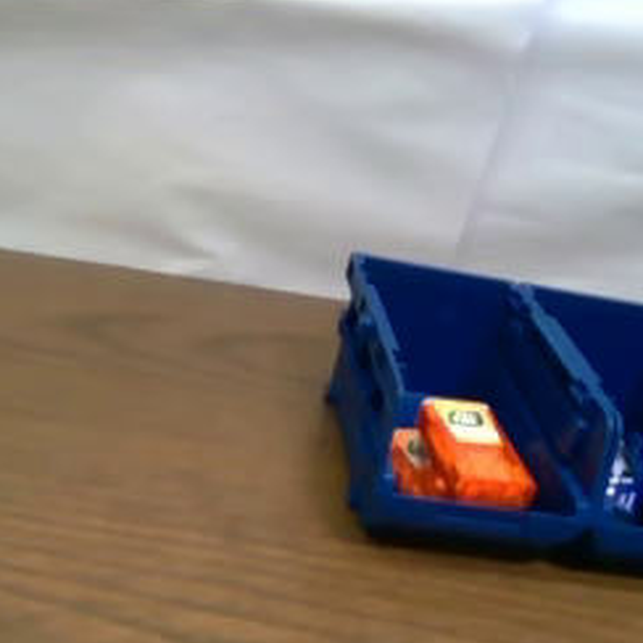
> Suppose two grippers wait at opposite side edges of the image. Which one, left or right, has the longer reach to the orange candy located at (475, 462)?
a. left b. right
a
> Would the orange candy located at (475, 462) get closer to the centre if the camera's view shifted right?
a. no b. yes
b
